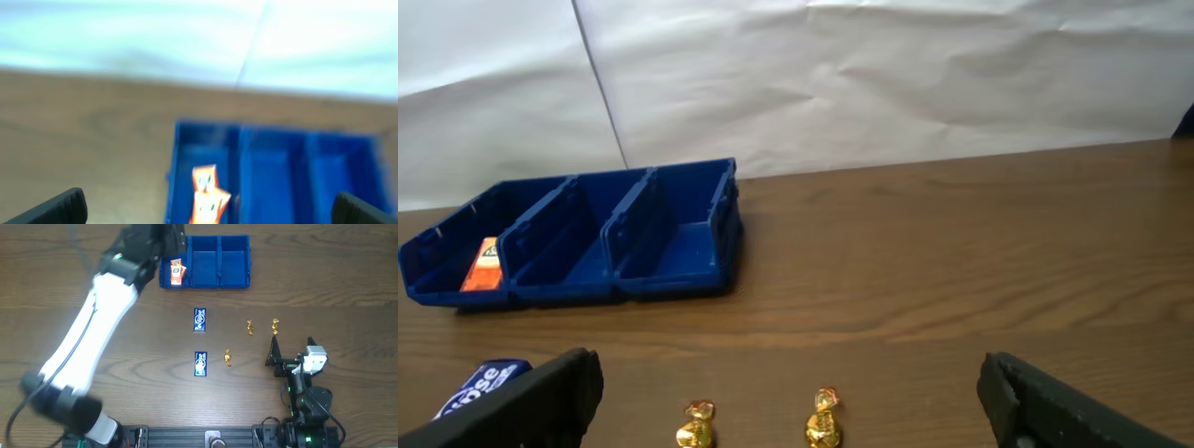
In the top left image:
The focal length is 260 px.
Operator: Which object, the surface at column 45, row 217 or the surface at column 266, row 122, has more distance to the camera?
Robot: surface at column 266, row 122
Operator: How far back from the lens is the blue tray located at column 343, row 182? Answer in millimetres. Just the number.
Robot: 424
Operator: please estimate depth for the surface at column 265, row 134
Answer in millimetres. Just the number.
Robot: 389
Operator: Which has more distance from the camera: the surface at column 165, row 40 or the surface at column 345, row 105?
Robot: surface at column 345, row 105
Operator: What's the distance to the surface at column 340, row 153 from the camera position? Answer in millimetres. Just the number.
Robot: 424
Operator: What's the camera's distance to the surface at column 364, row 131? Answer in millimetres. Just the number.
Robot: 486
